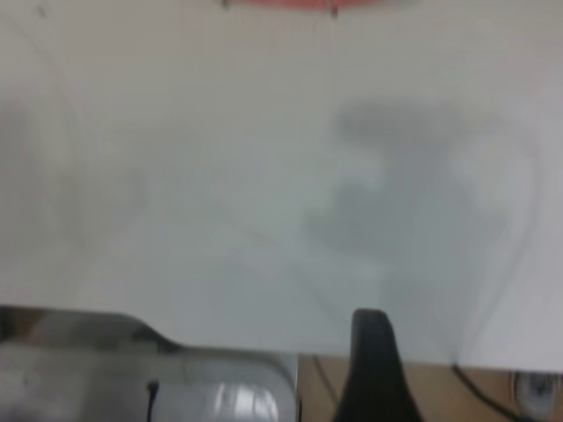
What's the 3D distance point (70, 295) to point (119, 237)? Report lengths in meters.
0.068 meters.
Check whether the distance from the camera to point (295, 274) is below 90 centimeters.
Yes.
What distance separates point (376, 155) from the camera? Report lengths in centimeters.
43.8 centimeters.
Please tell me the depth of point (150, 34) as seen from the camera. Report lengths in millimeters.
432 millimeters.
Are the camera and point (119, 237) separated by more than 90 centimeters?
No.
